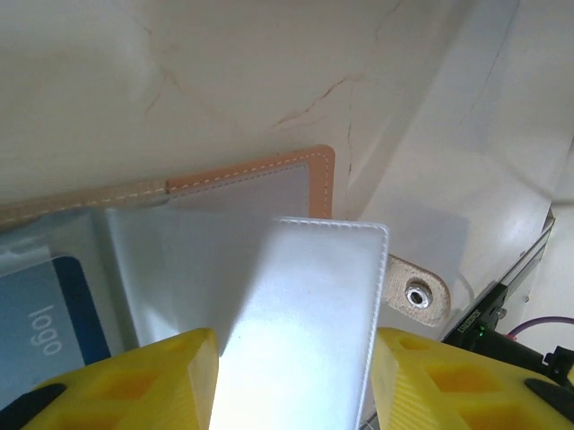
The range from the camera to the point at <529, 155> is 0.321 m.
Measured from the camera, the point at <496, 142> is 0.249 m away.
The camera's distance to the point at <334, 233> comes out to 0.082 m.
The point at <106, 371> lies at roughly 0.069 m from the camera.
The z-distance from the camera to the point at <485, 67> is 0.198 m.
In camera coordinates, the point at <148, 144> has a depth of 0.085 m.
